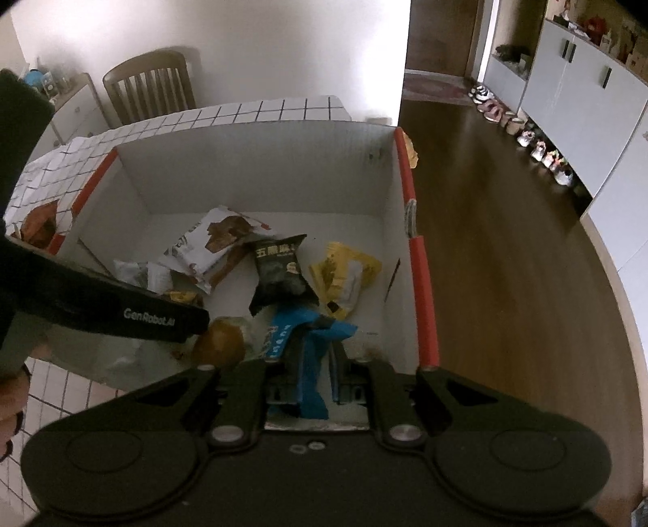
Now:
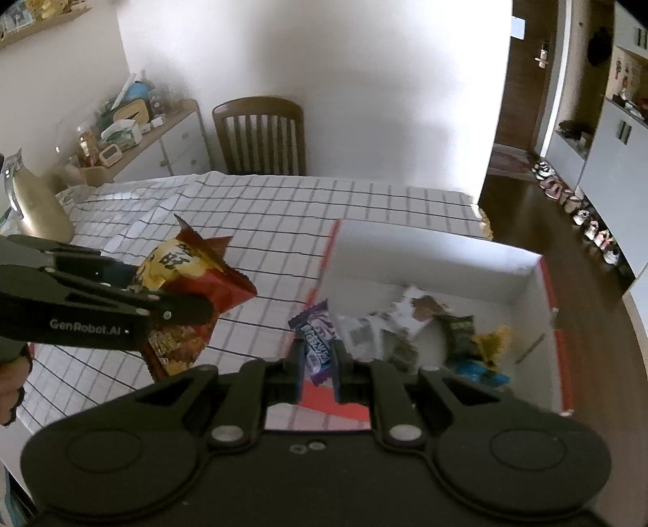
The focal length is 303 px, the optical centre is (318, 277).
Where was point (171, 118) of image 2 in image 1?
[63, 97]
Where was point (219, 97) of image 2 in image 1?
[109, 64]
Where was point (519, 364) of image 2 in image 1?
[385, 303]
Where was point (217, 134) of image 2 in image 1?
[111, 102]
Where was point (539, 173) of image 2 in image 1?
[476, 97]
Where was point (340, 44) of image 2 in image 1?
out of view
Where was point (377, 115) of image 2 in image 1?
[268, 47]
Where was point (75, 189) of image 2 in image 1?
out of view
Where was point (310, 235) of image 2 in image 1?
hidden
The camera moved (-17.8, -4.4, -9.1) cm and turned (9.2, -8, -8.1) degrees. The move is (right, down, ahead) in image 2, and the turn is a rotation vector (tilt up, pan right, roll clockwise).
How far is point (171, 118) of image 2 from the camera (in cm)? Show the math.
Same point in image 1: (63, 97)
Lens distortion: too large to triangulate
Depth: about 103.4 cm
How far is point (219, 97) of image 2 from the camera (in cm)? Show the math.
Same point in image 1: (109, 64)
Lens distortion: too large to triangulate
Depth: about 108.9 cm
